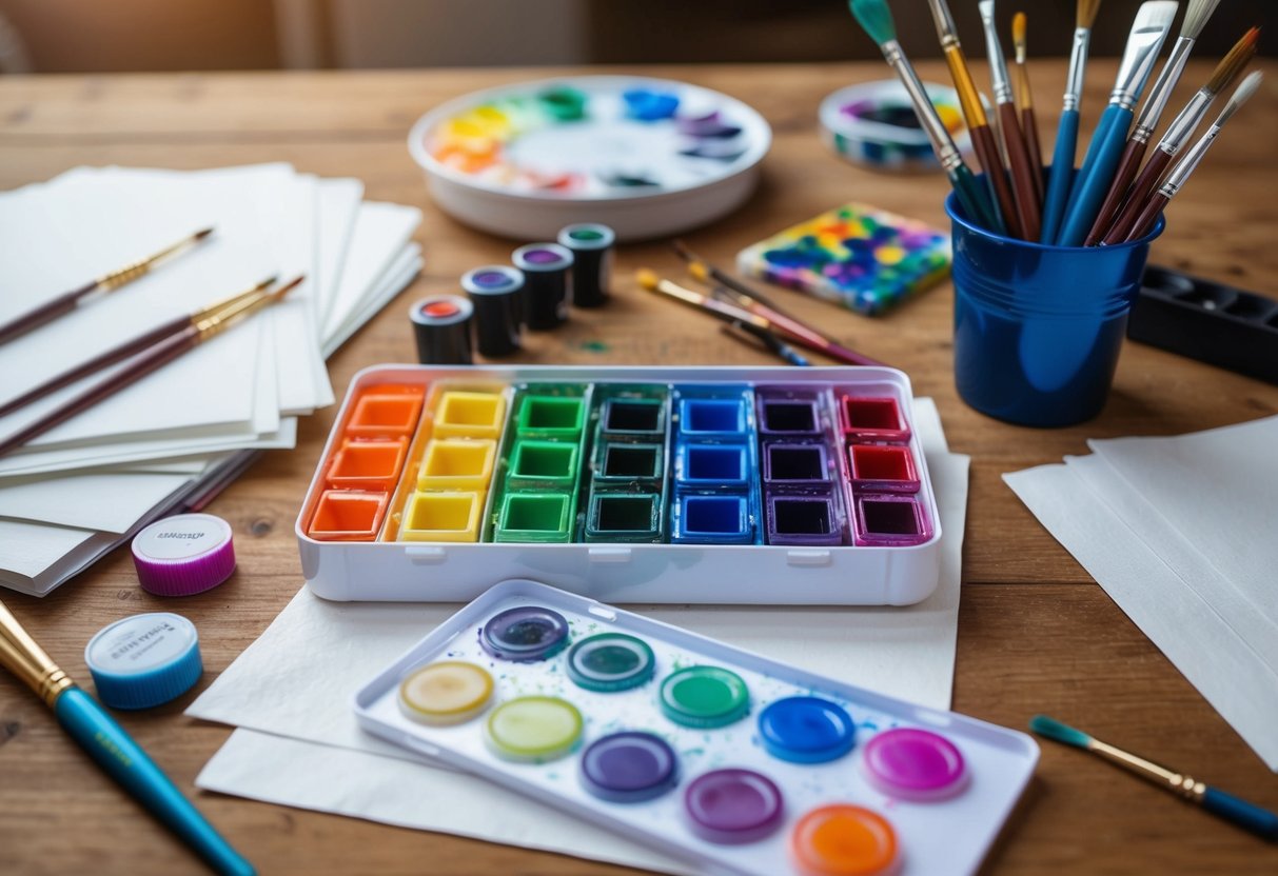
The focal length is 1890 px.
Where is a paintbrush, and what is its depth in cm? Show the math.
Position in the image: (745, 318)
Endpoints: (635, 275), (881, 364)
Apparent span = sqrt((881 - 635)**2 + (364 - 275)**2) = 262 px
True span ~ 11.8 cm
Depth = focal length * true span / apparent span = 1890 * 11.8 / 262 = 85.1 cm
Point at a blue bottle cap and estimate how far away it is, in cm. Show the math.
Position in the image: (144, 660)
Endpoints: (90, 673), (198, 645)
Apparent span = sqrt((198 - 90)**2 + (673 - 645)**2) = 112 px
True span ~ 3.8 cm
Depth = focal length * true span / apparent span = 1890 * 3.8 / 112 = 64.1 cm
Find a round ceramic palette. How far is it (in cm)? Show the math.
Position in the image: (591, 156)
Endpoints: (414, 156), (767, 148)
Apparent span = sqrt((767 - 414)**2 + (156 - 148)**2) = 353 px
True span ~ 18.0 cm
Depth = focal length * true span / apparent span = 1890 * 18.0 / 353 = 96.4 cm
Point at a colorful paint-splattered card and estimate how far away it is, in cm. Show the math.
Position in the image: (851, 257)
Endpoints: (736, 259), (948, 257)
Apparent span = sqrt((948 - 736)**2 + (259 - 257)**2) = 212 px
True span ~ 10.0 cm
Depth = focal length * true span / apparent span = 1890 * 10.0 / 212 = 89.2 cm
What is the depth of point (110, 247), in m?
0.886
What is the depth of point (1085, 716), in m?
0.626
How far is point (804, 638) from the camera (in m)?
0.656
